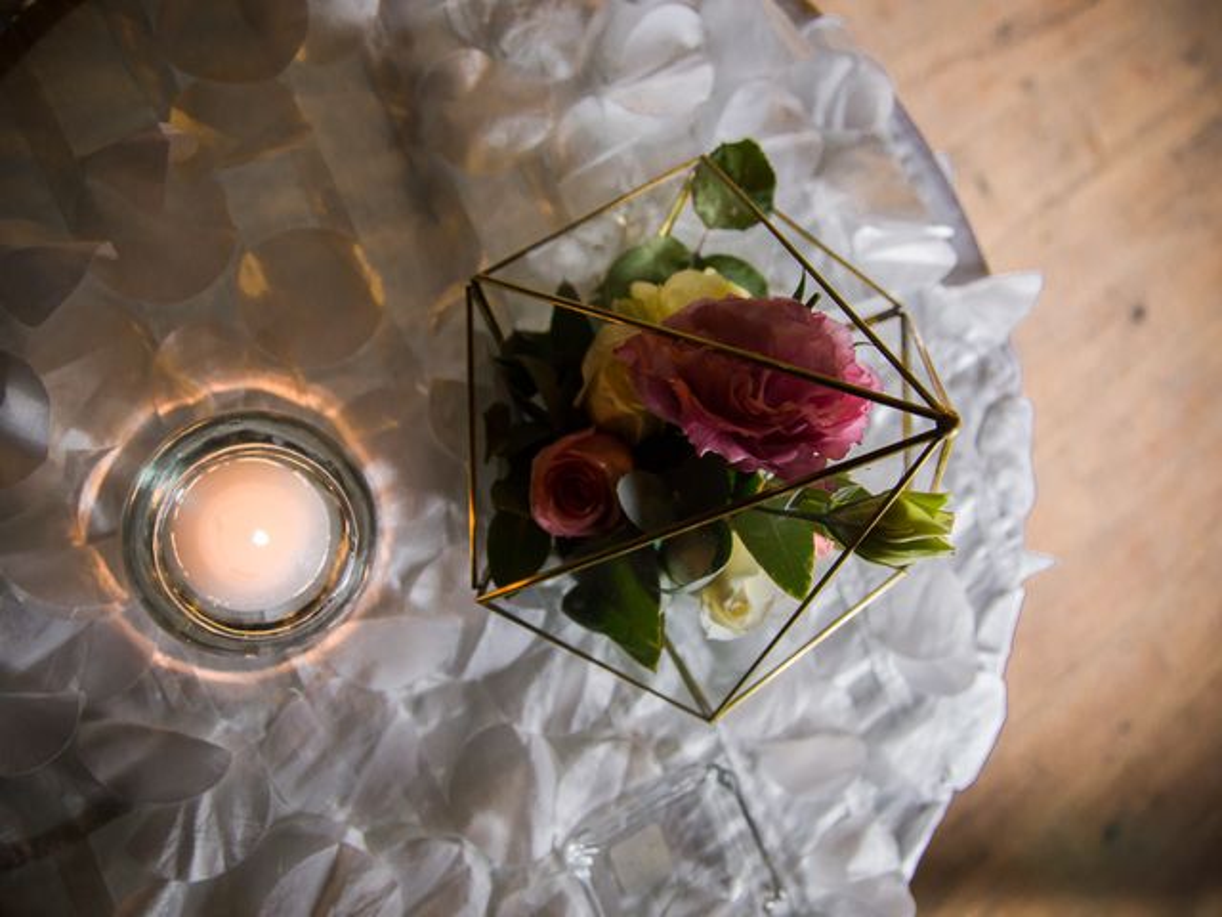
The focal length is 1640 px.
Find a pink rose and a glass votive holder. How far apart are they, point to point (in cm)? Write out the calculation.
Pink rose: pixel (755, 390), depth ≈ 31.5 cm
Glass votive holder: pixel (249, 533), depth ≈ 39.5 cm
Gap in the image plane ≈ 11.9 cm
Depth gap = 39.5 - 31.5 = 8.0 cm
Total distance = sqrt(gap in the image plane^2 + depth gap^2) = sqrt(11.9^2 + 8.0^2) = 14.3 cm
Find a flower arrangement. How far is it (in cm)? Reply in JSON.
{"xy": [686, 438], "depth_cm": 35.6}
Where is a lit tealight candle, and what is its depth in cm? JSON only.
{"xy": [252, 537], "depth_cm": 39.5}
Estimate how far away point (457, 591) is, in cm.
40.7
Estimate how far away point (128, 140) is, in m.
0.384
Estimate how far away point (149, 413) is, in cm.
39.0
